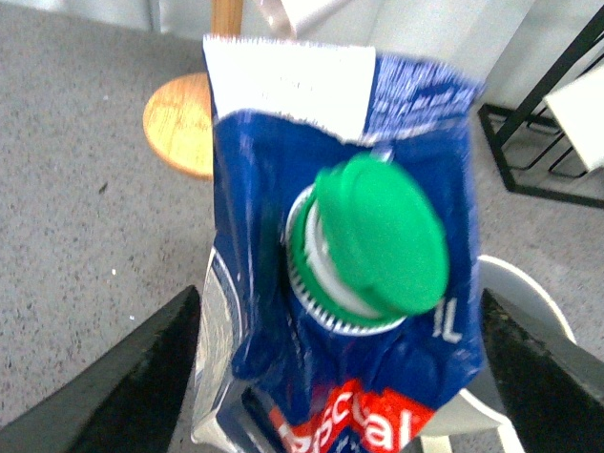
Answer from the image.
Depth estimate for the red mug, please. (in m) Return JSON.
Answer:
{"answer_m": null}
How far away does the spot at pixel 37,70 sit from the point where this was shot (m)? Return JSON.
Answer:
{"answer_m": 0.34}
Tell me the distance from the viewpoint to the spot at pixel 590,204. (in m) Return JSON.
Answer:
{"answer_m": 0.41}
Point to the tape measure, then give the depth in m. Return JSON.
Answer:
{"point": null, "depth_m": null}
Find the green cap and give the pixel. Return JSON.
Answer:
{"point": [378, 236]}
